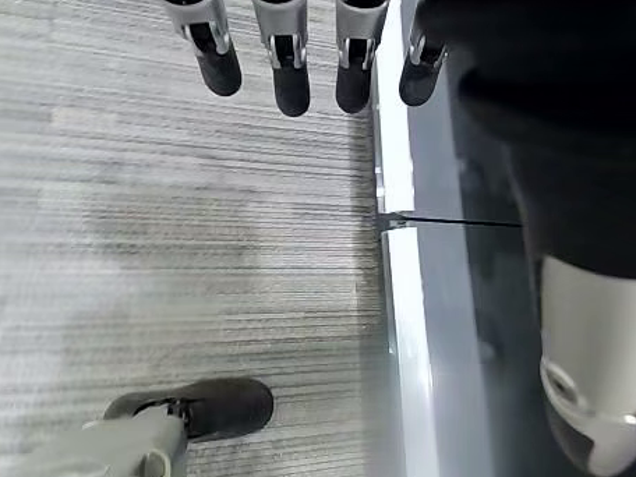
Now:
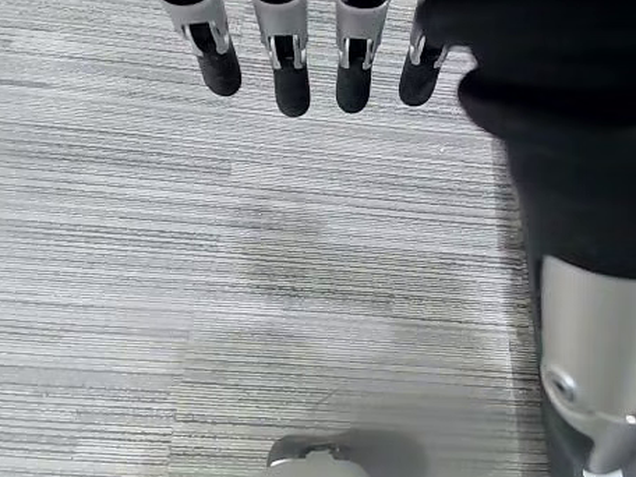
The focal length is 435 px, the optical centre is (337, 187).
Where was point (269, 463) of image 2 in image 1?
[103, 423]
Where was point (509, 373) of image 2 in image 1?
[355, 311]
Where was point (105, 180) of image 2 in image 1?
out of view
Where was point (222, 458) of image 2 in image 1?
[51, 424]
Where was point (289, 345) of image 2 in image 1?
[129, 303]
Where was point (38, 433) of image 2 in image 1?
out of view
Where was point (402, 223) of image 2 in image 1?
[256, 174]
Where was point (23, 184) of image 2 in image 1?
out of view
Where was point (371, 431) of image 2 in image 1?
[218, 379]
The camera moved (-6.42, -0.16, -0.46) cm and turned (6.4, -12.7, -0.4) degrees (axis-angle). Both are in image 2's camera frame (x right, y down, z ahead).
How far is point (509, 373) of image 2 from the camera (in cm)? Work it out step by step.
Same point in image 1: (355, 311)
Lens distortion: small
Corrected for the turn = (355, 311) rotated by (-6.4, 12.7, 0.4) degrees = (456, 372)
Parallax in x = 456 − 509 = -53 px
Pixels from centre = 456 − 337 = 119 px
Depth = (focal length × move right − pixels from centre × move ahead) ÷ parallax = (435 × (-6.42) − 119 × (-0.46)) ÷ (-53) = (-2792.7 − (-54.74)) ÷ (-53) = -2737.96 ÷ (-53) = 51.7 cm
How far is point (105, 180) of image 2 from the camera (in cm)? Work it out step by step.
Same point in image 1: out of view, so can't triangulate
Depth ≈ 56.7 cm
